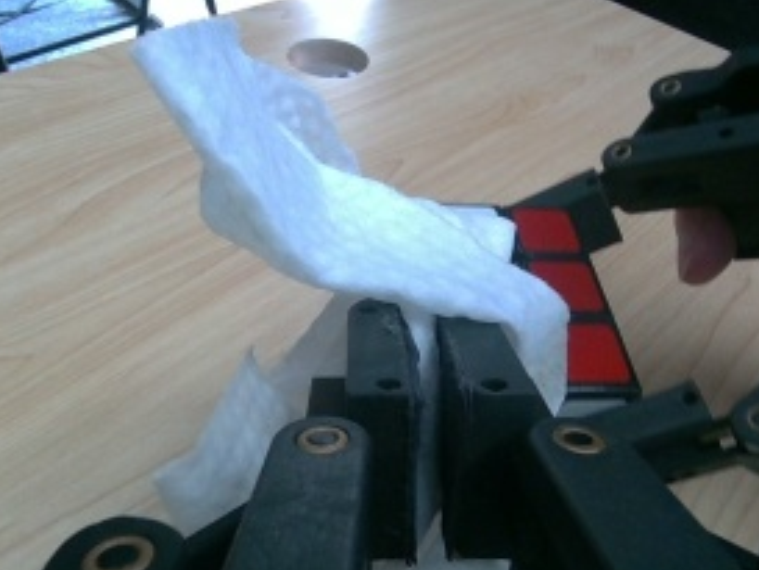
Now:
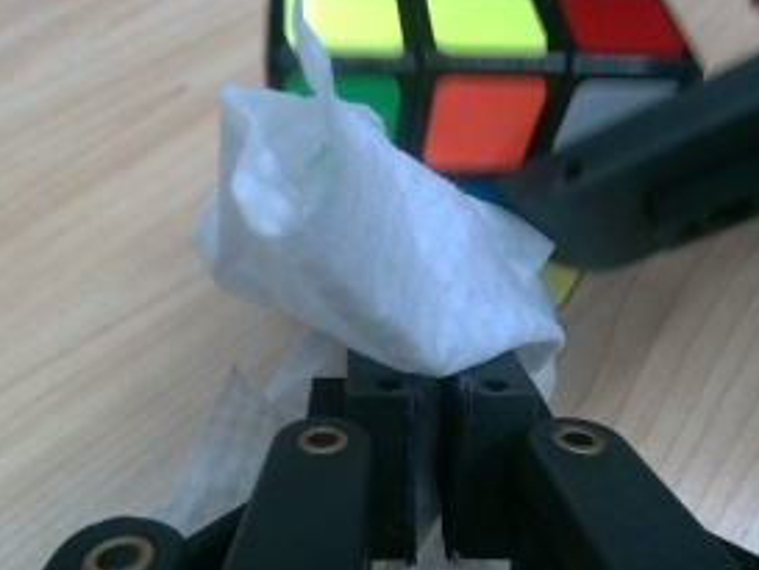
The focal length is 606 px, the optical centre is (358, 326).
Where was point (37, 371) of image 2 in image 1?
[121, 488]
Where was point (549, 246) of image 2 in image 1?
moved
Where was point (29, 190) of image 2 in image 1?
[113, 327]
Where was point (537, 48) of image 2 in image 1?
moved
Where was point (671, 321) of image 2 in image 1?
hidden
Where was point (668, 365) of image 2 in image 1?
hidden
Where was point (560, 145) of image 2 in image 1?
moved
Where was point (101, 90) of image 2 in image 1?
[173, 242]
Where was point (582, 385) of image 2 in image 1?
hidden
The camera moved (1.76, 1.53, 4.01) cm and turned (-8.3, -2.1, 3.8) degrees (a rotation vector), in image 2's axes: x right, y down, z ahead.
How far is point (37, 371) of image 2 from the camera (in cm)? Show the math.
Match in image 1: (121, 488)
Lens distortion: small
With the camera's turn undone = (121, 488) rotated by (8.3, 2.1, -3.8) degrees = (161, 409)
Disparity in x = 161 - 37 = 124 px
Pixels from centre = 161 - 358 = -197 px
Depth = (focal length * move right - pixels from centre * move ahead) / disparity = (606 * 1.76 - (-197) * 4.01) / 124 = (1066.56 - (-789.97)) / 124 = 1856.53 / 124 = 15.0 cm
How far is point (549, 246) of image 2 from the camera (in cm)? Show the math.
Match in image 1: it moved, so can't triangulate
Depth by eye ~ 9.4 cm
